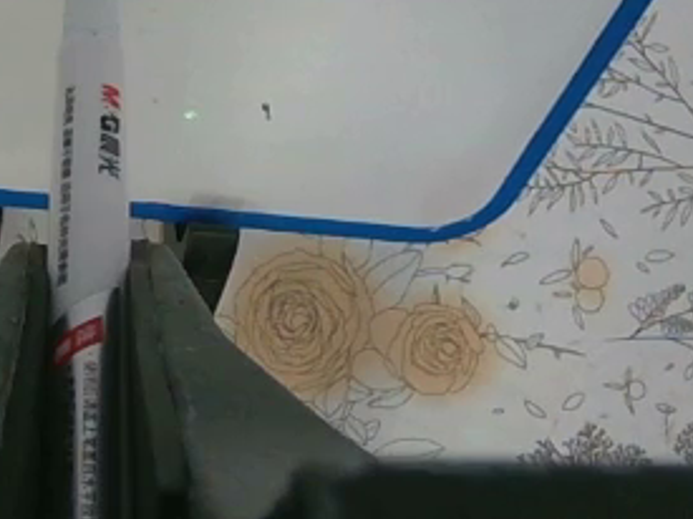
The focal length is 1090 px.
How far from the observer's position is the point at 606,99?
1.127 ft

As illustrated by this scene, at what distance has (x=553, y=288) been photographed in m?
0.341

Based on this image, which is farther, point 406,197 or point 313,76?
point 406,197

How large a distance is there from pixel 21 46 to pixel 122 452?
0.485 feet

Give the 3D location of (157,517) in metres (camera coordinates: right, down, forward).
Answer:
(-0.013, 0.018, 0.077)

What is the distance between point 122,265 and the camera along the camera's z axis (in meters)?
0.128

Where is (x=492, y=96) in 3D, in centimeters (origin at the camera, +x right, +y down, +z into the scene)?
(3.3, -3.8, 26.4)

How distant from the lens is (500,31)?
247 mm

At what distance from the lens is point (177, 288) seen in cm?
12.4

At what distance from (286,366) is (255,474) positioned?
23.8 centimetres

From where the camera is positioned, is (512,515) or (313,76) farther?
(313,76)

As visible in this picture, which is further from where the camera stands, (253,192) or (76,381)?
(253,192)

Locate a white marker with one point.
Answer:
[91, 61]

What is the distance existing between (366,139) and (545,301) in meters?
0.095

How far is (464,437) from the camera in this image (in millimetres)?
335

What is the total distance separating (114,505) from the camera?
10.2cm

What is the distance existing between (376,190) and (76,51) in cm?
14.8

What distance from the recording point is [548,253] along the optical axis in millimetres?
340
